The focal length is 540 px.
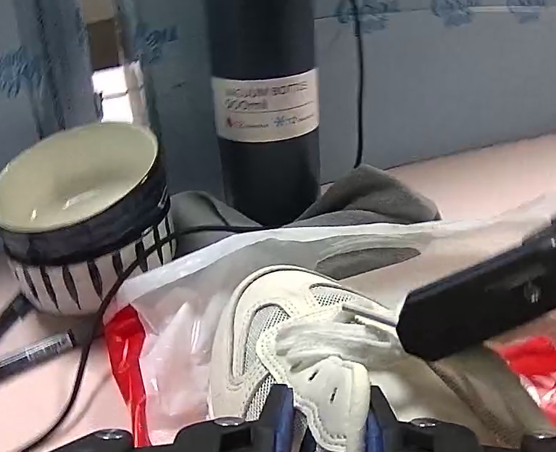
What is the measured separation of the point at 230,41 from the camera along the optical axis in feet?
1.000

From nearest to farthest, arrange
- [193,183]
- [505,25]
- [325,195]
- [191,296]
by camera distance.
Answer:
[191,296], [325,195], [193,183], [505,25]

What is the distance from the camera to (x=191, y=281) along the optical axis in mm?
281

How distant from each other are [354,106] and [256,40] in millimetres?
153

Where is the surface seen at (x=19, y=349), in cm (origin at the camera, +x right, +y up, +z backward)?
(-16.0, -7.2, -30.0)

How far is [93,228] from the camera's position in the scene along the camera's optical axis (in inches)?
11.14

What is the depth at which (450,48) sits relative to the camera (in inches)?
17.37

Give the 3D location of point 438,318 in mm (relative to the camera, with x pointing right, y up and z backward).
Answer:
(44, -25, -144)

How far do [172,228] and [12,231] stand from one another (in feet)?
0.336

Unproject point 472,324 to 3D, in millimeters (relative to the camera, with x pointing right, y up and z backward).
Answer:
(53, -26, -139)

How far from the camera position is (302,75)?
1.052 ft

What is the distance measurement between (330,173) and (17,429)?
31.6cm

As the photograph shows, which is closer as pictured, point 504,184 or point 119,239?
point 119,239

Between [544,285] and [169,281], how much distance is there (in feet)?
0.658

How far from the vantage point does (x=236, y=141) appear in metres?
0.336

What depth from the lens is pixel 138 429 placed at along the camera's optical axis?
0.216 metres

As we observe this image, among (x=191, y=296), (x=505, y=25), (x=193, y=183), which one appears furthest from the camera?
(x=505, y=25)

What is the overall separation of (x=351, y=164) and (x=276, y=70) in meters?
0.169

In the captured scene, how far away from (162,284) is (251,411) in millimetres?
117

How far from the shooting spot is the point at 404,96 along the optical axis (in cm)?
44.6

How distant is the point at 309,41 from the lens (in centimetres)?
31.7

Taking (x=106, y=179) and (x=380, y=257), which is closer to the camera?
(x=380, y=257)

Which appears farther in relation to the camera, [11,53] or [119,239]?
[11,53]
